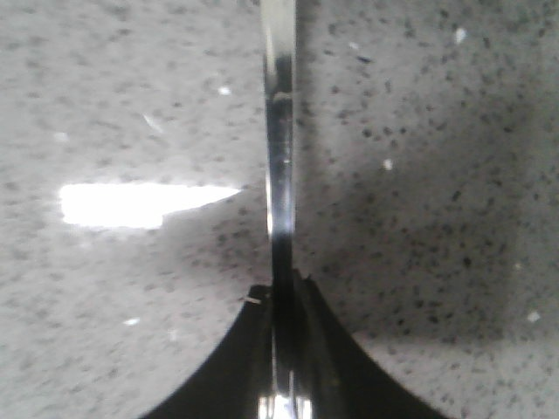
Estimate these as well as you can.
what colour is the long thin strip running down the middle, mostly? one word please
silver
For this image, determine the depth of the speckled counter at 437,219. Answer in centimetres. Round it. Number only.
12
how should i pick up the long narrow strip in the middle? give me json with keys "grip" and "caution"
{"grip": "pinch it gently across its narrow width", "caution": "it looks smooth and may be slippery, so don't squeeze or bend it"}
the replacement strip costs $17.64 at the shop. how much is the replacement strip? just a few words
it's $17.64
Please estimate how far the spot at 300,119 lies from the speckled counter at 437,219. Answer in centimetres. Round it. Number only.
5
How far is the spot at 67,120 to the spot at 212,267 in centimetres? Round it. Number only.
6
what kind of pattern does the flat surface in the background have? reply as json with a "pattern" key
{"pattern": "speckled"}
